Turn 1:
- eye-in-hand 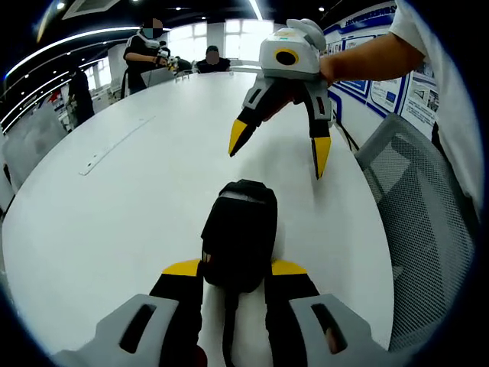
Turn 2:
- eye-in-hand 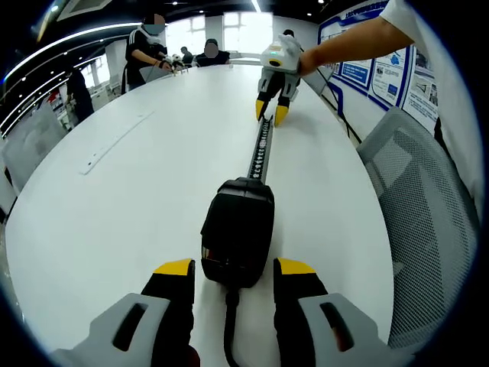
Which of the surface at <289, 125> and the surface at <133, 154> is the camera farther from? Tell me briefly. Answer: The surface at <289, 125> is farther.
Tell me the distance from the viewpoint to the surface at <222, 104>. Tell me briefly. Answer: I'd say 436 mm.
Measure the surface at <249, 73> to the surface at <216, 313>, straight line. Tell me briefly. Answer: I get 1198 mm.
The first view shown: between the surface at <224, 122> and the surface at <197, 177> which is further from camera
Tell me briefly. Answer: The surface at <224, 122> is farther.
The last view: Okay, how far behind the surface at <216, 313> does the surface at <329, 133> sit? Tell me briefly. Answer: Around 231 mm deeper.
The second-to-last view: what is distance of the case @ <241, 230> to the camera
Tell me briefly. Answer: 91 mm, roughly.
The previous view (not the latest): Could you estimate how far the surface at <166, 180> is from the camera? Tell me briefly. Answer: Depth: 230 mm.
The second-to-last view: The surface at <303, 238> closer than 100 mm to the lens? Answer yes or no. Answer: no
